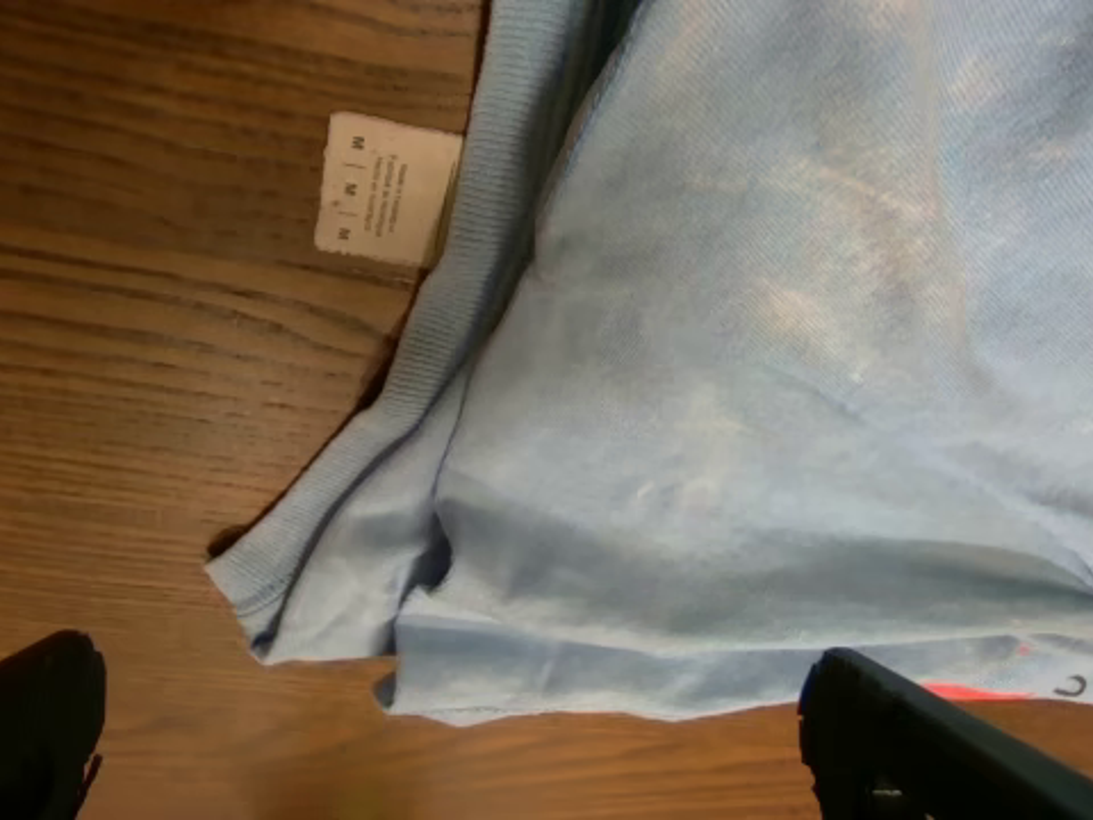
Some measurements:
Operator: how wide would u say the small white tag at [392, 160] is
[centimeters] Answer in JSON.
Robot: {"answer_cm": 2.3}
